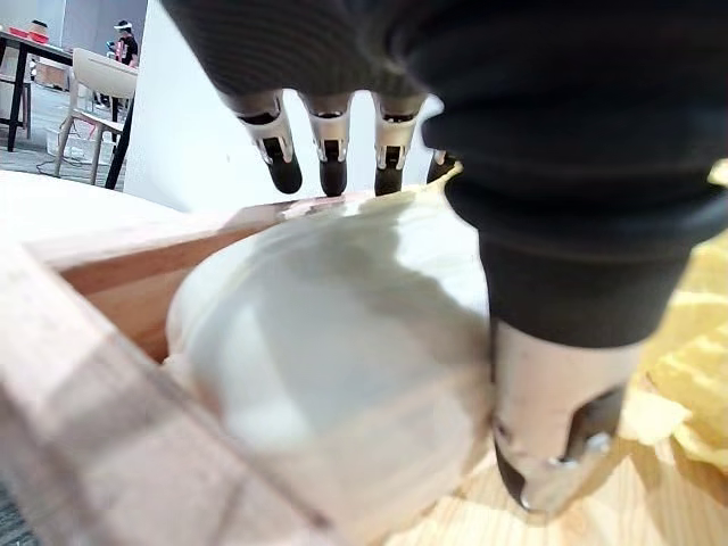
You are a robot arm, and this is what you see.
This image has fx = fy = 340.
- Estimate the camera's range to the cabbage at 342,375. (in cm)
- The cabbage at 342,375 sits about 7.9 centimeters away.
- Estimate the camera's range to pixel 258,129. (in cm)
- Pixel 258,129 sits about 13.1 centimeters away.
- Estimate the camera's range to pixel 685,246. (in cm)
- Pixel 685,246 sits about 5.1 centimeters away.
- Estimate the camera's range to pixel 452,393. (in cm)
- Pixel 452,393 sits about 8.1 centimeters away.
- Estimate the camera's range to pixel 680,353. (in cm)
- Pixel 680,353 sits about 16.8 centimeters away.
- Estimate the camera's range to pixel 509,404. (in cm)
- Pixel 509,404 sits about 7.8 centimeters away.
